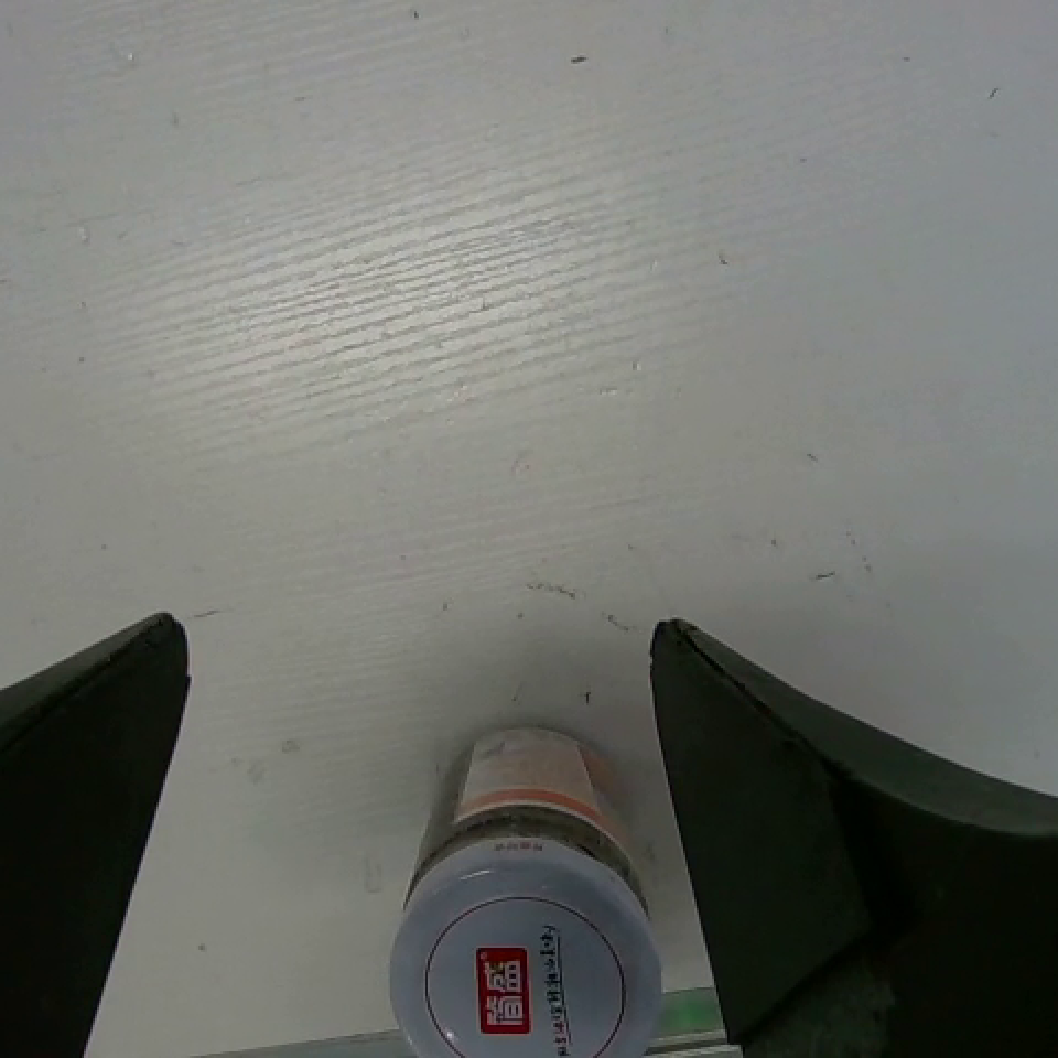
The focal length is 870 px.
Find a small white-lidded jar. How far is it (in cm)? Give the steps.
Location: (525, 957)
Edge pixels: (411, 892), (640, 892)
Span in the image = 640 - 411 = 229 px
Actual span ~ 5.1 cm
Distance = focal length * actual span / span in the image = 870 * 5.1 / 229 = 19.4 cm
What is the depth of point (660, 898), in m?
0.28
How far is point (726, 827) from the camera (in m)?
0.11
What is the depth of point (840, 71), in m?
0.25
